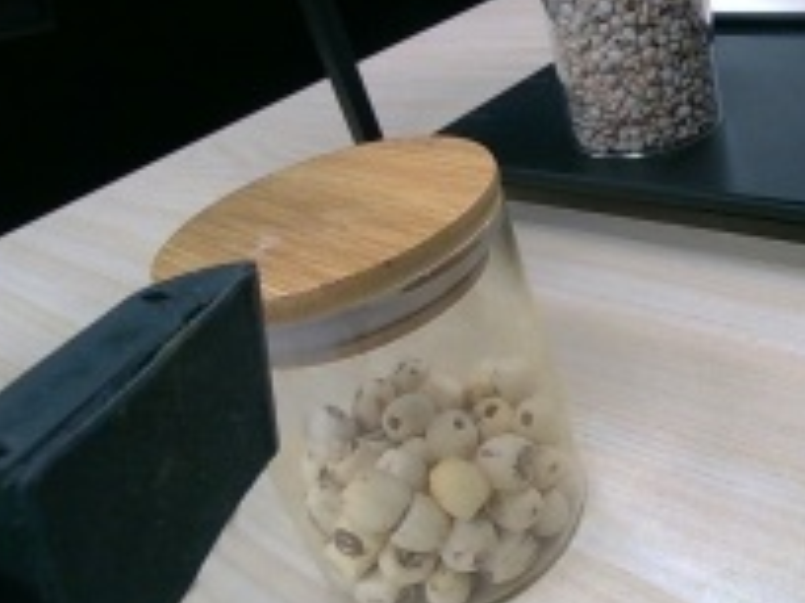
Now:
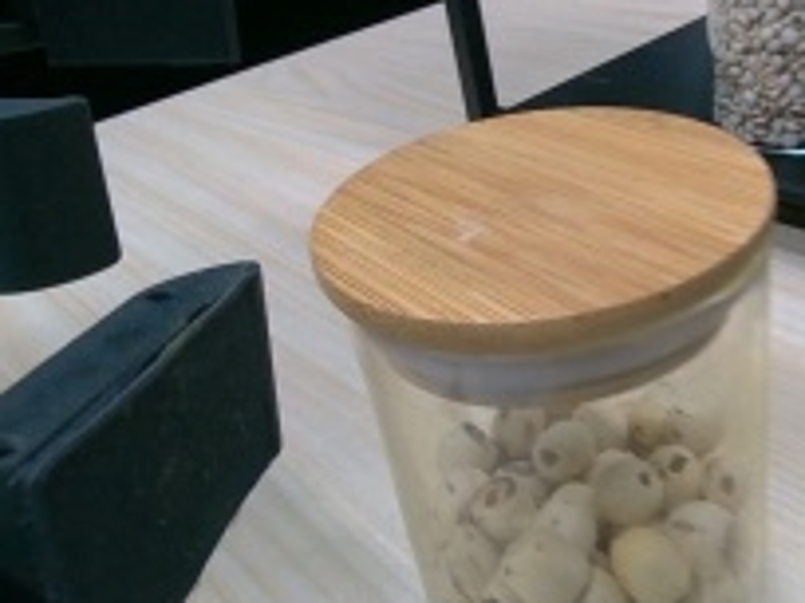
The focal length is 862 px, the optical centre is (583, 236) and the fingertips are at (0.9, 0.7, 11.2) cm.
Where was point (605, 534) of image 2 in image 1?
[428, 469]
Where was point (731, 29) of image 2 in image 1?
[569, 57]
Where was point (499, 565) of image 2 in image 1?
[340, 500]
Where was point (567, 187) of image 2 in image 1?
[345, 200]
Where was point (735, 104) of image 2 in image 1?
[585, 121]
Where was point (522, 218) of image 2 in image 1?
[306, 227]
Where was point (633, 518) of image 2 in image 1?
[449, 454]
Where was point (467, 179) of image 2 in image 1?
[275, 206]
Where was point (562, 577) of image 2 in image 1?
[386, 500]
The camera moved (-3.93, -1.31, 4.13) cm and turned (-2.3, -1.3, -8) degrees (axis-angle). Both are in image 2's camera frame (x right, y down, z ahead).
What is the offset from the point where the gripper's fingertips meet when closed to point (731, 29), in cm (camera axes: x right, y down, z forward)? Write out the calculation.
Same point in image 1: (569, 57)
Lens distortion: small
Corrected for the turn = (569, 57) rotated by (2.3, 1.3, 8) degrees = (616, 22)
Disparity in x = 616 - 731 = -115 px
Pixels from centre = 616 - 583 = 33 px
Depth = (focal length × move right - pixels from centre × move ahead) / disparity = (862 × (-3.93) - 33 × 4.13) / (-115) = (-3387.66 - 136.29) / (-115) = -3523.95 / (-115) = 30.6 cm
Right of the camera = (x - centre x) × depth / focal length = (731 - 583) × 30.6 / 862 = 5.3 cm
Down from the camera = (y - centre y) × depth / focal length = (29 - 236) × 30.6 / 862 = -7.3 cm
From the fingertips = (right, down, depth) - fingertips = (5.3, -7.3, 30.6) - (0.9, 0.7, 11.2) = (4.4, -8.0, 19.4) cm
Between the fingers? no
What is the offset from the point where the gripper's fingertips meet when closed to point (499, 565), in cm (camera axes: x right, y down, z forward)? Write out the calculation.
Same point in image 1: (340, 500)
Lens distortion: small
Corrected for the turn = (340, 500) rotated by (2.3, 1.3, 8) degrees = (332, 427)
Disparity in x = 332 - 499 = -167 px
Pixels from centre = 332 - 583 = -251 px
Depth = (focal length × move right - pixels from centre × move ahead) / disparity = (862 × (-3.93) - (-251) × 4.13) / (-167) = (-3387.66 - (-1036.63)) / (-167) = -2351.03 / (-167) = 14.1 cm
Right of the camera = (x - centre x) × depth / focal length = (499 - 583) × 14.1 / 862 = -1.4 cm
Down from the camera = (y - centre y) × depth / focal length = (565 - 236) × 14.1 / 862 = 5.4 cm
From the fingertips = (right, down, depth) - fingertips = (-1.4, 5.4, 14.1) - (0.9, 0.7, 11.2) = (-2.3, 4.7, 2.9) cm
Between the fingers? no
